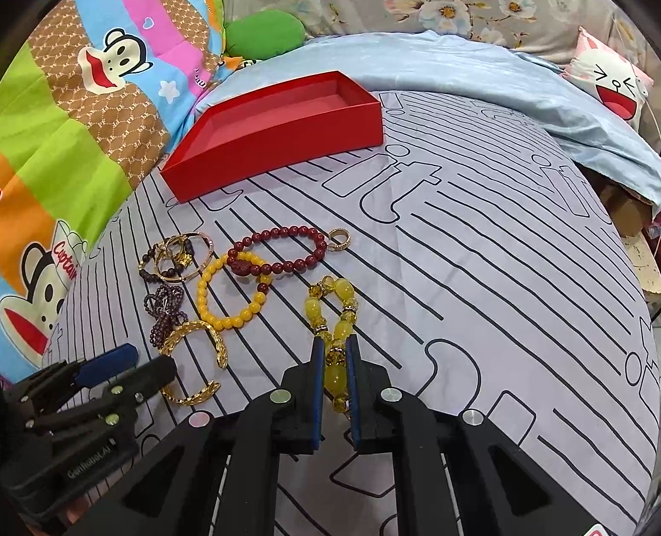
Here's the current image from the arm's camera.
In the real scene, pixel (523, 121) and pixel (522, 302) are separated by 35 cm, point to point.
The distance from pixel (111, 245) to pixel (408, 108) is 45 cm.
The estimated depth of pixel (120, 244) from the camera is 25 cm.
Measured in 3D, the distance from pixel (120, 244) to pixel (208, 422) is 31 cm.
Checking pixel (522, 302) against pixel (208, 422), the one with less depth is pixel (208, 422).
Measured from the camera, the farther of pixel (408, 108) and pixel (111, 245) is pixel (408, 108).
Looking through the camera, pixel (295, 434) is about 6 cm away.
